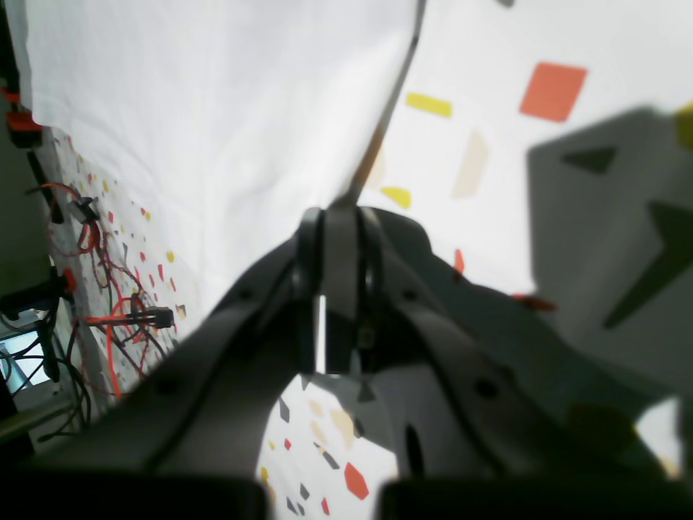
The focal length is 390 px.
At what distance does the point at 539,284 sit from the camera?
0.103 metres

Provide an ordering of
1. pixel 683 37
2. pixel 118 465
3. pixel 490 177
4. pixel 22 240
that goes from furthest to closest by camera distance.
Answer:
pixel 22 240 > pixel 490 177 > pixel 683 37 > pixel 118 465

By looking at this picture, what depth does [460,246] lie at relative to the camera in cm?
11.6

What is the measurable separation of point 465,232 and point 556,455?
0.069 metres

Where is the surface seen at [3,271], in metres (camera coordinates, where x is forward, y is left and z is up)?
(0.620, 0.559, -0.018)

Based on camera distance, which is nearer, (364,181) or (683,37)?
(683,37)

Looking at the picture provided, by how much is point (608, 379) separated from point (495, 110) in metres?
0.072

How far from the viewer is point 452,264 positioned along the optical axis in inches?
4.68

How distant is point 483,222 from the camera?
0.110 m

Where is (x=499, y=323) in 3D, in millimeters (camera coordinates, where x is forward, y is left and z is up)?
(113, -44, -18)

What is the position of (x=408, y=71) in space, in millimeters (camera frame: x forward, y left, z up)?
(114, -18, 54)

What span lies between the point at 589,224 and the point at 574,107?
0.027 m

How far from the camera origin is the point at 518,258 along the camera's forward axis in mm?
106

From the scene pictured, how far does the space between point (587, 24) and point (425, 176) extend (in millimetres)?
51

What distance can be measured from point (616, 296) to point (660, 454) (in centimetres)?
3.9

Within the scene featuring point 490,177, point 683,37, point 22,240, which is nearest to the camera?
point 683,37

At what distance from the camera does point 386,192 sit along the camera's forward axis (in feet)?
0.429

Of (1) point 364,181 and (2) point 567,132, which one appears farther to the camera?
(1) point 364,181

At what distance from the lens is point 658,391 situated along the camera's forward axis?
8.9cm

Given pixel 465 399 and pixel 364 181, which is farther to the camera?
pixel 364 181

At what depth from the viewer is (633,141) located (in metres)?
0.083

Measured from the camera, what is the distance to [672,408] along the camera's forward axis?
8.8 centimetres
